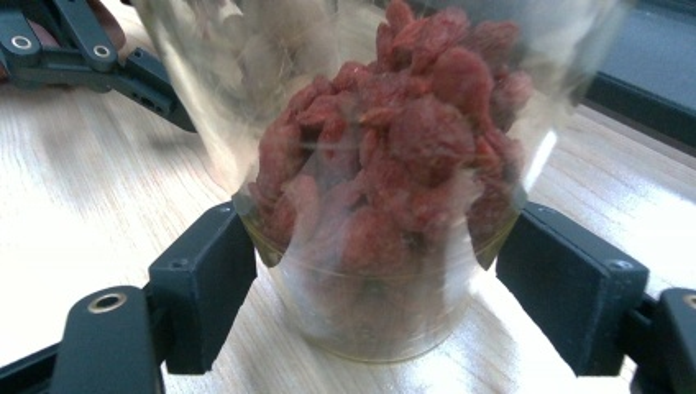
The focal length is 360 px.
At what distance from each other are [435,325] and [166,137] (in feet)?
0.700

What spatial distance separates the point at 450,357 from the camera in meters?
0.137

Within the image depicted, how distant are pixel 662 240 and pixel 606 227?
0.023 m

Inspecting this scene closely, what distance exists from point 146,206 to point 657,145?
290 millimetres

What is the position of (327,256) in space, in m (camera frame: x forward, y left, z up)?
(0.072, 0.004, -0.012)

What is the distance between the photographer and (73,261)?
0.577 feet

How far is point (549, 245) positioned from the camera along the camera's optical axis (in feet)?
0.265

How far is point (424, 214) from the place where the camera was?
6.2cm

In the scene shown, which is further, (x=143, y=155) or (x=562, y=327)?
(x=143, y=155)

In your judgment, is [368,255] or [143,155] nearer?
[368,255]

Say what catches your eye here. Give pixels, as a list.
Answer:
- berry jar (386, 179)

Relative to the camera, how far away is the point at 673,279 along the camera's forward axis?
0.498ft

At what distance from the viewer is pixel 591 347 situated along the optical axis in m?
0.072

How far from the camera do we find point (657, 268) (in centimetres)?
15.5

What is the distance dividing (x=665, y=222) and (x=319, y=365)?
175 mm

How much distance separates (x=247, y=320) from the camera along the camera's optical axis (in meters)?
0.151

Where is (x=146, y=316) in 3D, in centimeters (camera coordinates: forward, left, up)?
(6.0, 3.4, -2.0)

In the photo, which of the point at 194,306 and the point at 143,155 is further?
the point at 143,155
